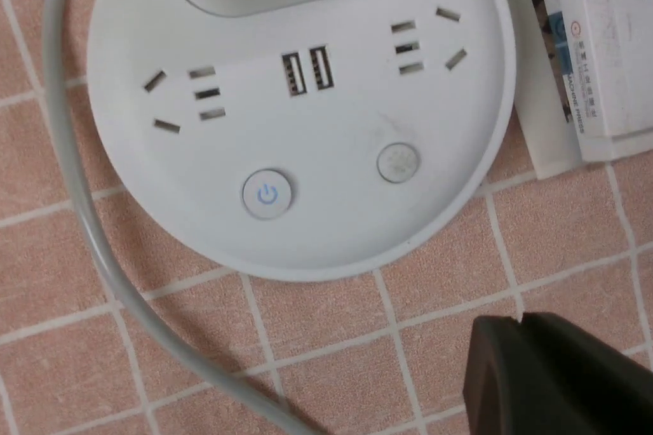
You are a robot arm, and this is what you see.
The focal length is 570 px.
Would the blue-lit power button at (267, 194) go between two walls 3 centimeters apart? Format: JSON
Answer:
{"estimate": true}
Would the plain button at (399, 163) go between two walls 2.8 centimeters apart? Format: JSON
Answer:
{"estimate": true}
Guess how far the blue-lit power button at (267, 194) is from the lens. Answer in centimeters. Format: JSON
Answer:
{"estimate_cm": 17.8}
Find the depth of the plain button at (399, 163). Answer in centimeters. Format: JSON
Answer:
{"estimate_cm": 18.1}
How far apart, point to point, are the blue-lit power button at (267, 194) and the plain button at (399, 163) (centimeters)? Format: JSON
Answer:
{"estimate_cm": 4.3}
